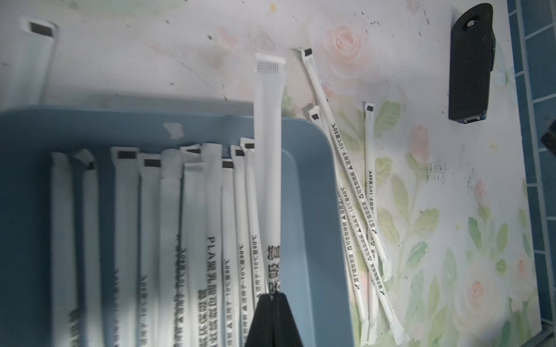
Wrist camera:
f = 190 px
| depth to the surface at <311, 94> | 0.197 m |
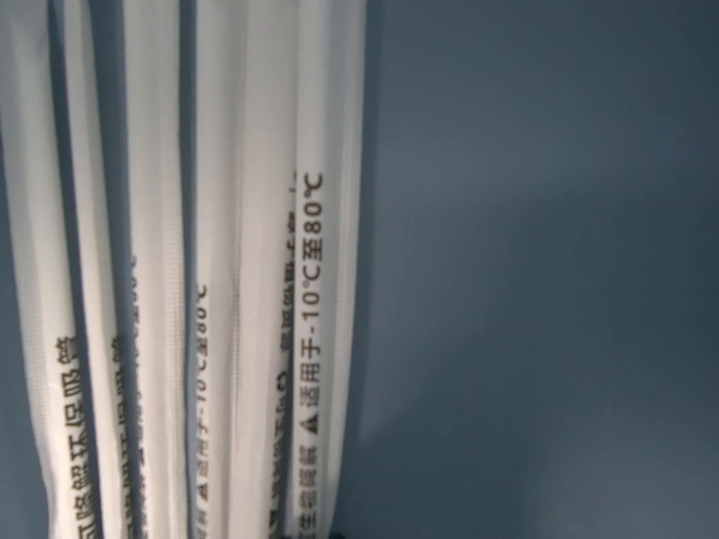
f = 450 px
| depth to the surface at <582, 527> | 0.093 m |
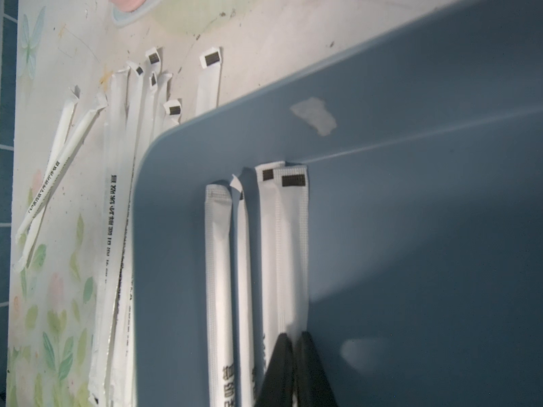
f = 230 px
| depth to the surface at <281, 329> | 0.098 m |
